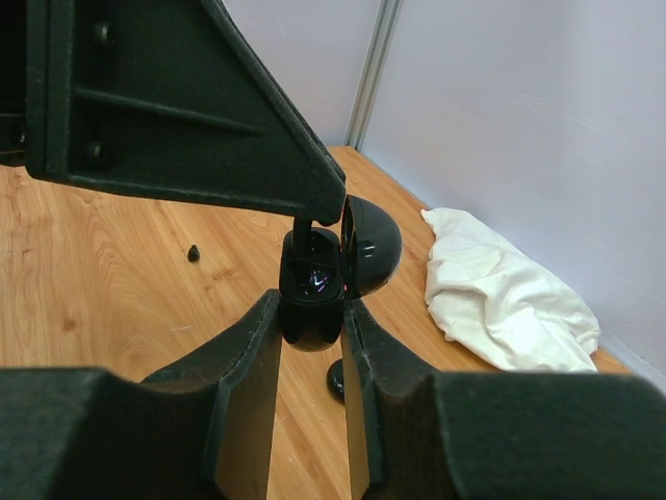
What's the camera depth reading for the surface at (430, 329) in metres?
Around 0.503 metres
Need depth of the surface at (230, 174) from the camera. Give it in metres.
Around 0.120 metres
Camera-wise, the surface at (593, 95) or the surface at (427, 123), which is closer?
The surface at (593, 95)
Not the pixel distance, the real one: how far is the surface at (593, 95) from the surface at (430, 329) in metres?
Around 0.380 metres
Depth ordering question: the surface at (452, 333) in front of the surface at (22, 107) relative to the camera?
No
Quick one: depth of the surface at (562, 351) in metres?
Around 0.452 metres
